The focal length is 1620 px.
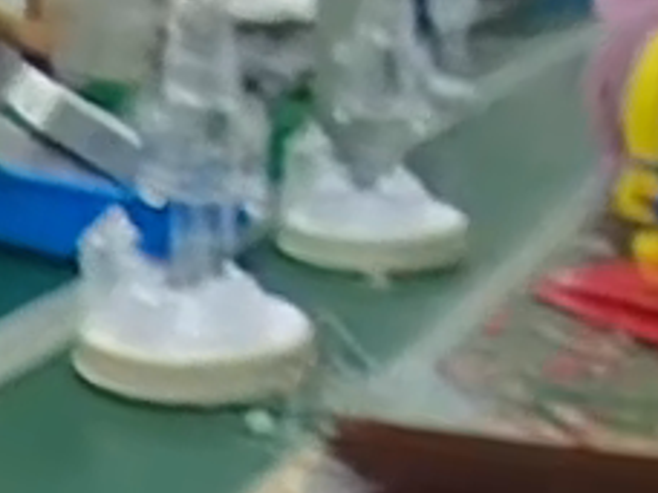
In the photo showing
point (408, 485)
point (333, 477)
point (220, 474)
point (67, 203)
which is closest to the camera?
point (408, 485)

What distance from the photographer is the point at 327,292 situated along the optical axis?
1.861m

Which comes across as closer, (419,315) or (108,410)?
(108,410)

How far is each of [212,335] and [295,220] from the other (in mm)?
451

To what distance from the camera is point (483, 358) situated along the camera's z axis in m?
1.502

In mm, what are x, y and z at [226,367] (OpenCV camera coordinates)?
(-88, 104, 1393)

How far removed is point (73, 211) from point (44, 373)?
0.339 meters

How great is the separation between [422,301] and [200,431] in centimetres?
42.5

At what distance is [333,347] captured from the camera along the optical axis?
135.7 centimetres

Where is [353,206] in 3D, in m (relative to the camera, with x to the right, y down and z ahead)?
(0.027, -0.044, 1.791)

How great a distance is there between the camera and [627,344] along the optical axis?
1552 mm

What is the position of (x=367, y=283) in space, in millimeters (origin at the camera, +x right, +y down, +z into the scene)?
(43, 42, 1838)

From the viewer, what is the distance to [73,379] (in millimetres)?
1473

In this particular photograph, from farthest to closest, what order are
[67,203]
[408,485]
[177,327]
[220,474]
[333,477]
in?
[67,203], [220,474], [177,327], [333,477], [408,485]

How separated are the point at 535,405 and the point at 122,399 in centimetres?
36.0

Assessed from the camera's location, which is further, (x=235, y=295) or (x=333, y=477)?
(x=235, y=295)

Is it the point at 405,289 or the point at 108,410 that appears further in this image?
the point at 405,289

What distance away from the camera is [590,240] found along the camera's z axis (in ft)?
6.340

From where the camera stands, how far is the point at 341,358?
53.12 inches

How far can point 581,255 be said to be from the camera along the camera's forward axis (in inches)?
75.18

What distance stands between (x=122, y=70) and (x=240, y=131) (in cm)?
151.0

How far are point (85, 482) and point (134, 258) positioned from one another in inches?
9.65

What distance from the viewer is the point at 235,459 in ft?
4.983
